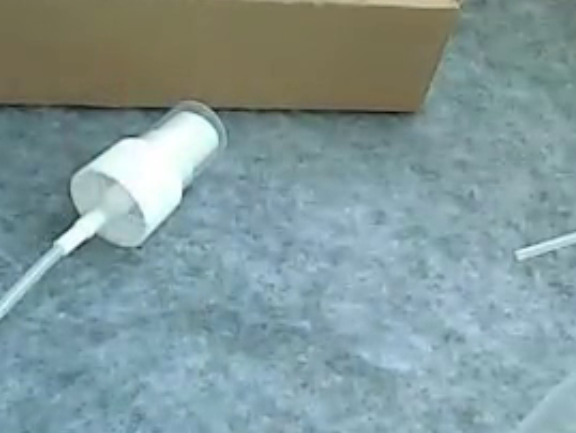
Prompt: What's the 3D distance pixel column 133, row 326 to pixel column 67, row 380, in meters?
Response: 0.021

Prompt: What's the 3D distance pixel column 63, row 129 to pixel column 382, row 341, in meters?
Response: 0.106

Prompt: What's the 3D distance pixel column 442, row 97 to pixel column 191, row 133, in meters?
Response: 0.096

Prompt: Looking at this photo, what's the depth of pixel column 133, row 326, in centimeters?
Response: 23.1

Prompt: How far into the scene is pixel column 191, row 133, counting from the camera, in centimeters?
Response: 25.7

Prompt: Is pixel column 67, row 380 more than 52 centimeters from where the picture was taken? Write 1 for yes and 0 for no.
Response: 0

